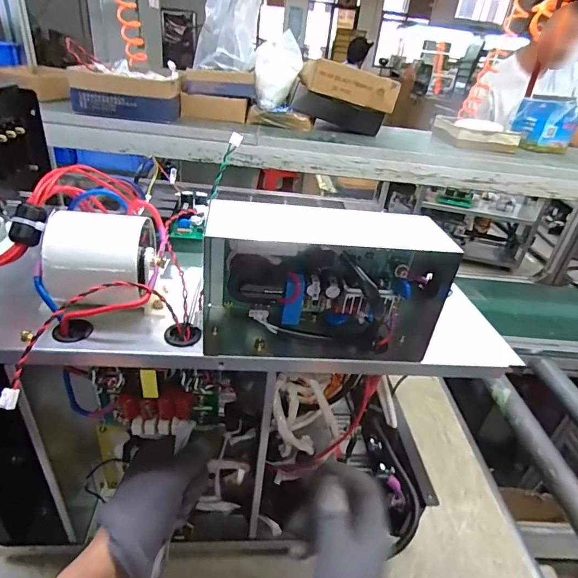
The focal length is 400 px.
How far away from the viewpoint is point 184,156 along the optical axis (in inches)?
29.92

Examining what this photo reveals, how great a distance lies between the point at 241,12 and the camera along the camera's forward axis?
0.894 metres

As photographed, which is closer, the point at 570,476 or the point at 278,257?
the point at 278,257

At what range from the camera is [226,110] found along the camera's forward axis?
2.750 ft

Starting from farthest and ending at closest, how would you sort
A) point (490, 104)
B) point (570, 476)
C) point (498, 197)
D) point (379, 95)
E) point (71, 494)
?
point (490, 104)
point (498, 197)
point (379, 95)
point (570, 476)
point (71, 494)

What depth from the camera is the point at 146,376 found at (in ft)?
1.108

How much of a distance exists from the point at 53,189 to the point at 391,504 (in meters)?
0.537

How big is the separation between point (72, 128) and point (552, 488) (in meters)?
1.022

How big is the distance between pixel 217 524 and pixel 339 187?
63.38 inches

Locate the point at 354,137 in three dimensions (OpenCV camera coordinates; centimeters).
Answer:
(13.5, -31.4, 84.5)

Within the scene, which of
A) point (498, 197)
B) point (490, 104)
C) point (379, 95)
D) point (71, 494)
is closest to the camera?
point (71, 494)

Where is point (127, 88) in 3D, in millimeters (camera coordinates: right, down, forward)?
(-288, -357, 724)

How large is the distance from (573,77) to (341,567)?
2.153 meters

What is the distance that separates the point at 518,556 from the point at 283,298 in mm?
509

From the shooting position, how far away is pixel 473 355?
1.208 feet

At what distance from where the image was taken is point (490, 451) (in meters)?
1.603

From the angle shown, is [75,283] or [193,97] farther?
[193,97]

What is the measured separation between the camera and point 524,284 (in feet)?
4.162

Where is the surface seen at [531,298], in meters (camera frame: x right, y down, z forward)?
(0.702, 0.029, 1.174)

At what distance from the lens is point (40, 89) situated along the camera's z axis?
0.814 m

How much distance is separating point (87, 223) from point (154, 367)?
0.443 ft

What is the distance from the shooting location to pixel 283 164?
77.1cm

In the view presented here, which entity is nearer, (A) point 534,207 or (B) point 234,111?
(B) point 234,111
